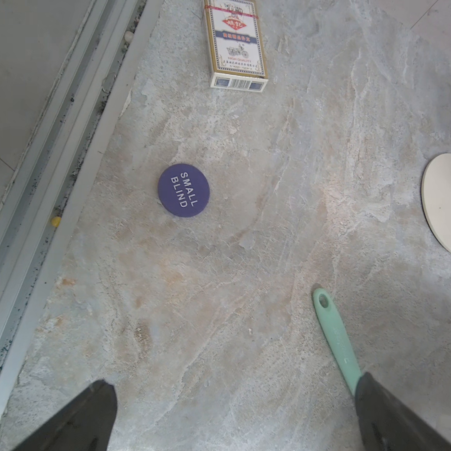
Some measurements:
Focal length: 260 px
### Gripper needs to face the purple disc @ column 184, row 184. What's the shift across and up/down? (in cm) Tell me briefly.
Roughly 4.8cm to the left and 2.6cm up.

